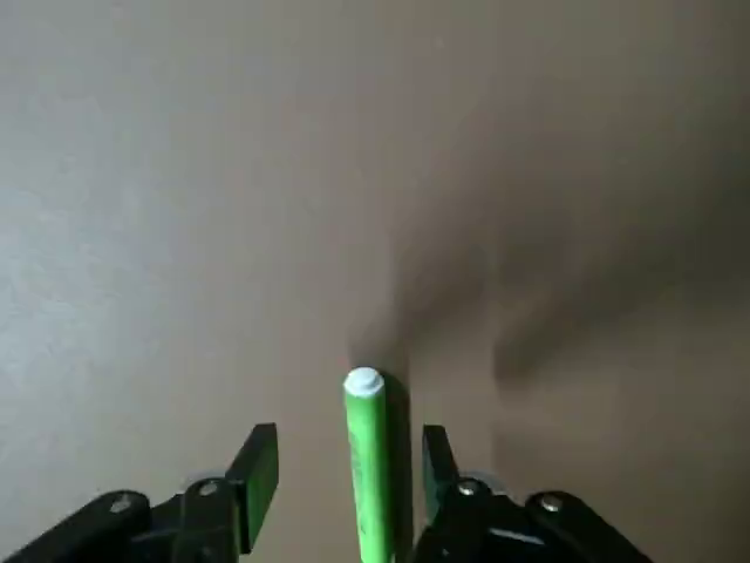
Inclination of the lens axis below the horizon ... 69 deg
